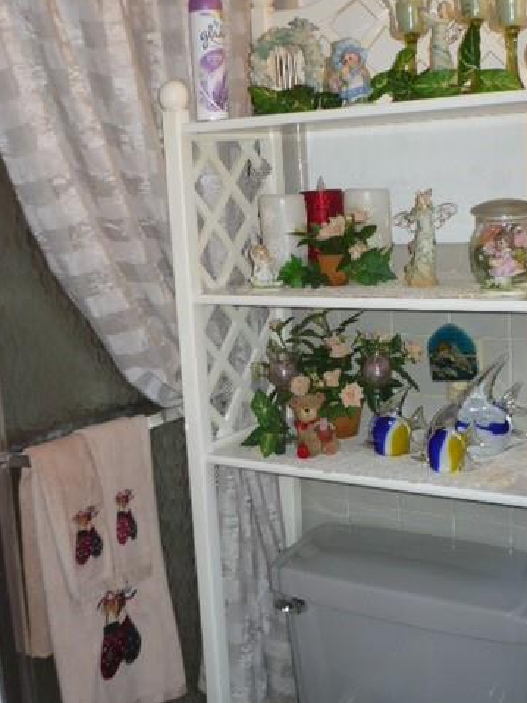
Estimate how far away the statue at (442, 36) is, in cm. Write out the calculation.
Edges: (444, 1), (443, 71)
Actual size ≈ 10.5 cm
Size in pixels = √((444 − 443)² + (71 − 1)²) = 70 px
Focal length ≈ 950 px
Depth = focal length × actual size / size in pixels = 950 × 10.5 / 70 = 142.5 cm
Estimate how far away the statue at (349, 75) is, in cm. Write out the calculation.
Edges: (340, 39), (353, 104)
Actual size ≈ 9.8 cm
Size in pixels = √((353 − 340)² + (104 − 39)²) = 66 px
Depth = focal length × actual size / size in pixels = 950 × 9.8 / 66 = 141.1 cm
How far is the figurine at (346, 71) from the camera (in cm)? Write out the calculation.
Edges: (342, 38), (354, 104)
Actual size ≈ 9.8 cm
Size in pixels = √((354 − 342)² + (104 − 38)²) = 67 px
Depth = focal length × actual size / size in pixels = 950 × 9.8 / 67 = 139.0 cm
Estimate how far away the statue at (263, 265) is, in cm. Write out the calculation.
Edges: (257, 242), (268, 288)
Actual size ≈ 7.8 cm
Size in pixels = √((268 − 257)² + (288 − 242)²) = 47 px
Depth = focal length × actual size / size in pixels = 950 × 7.8 / 47 = 157.7 cm
